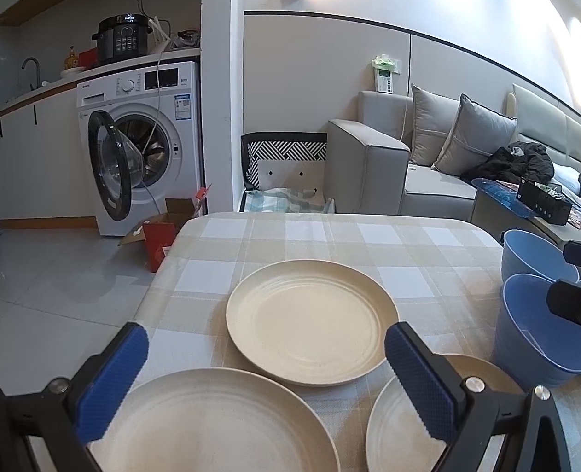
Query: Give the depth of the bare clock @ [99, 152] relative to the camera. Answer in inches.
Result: Not visible
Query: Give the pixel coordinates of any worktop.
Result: [315, 240]
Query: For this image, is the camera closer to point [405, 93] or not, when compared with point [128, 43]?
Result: Nope
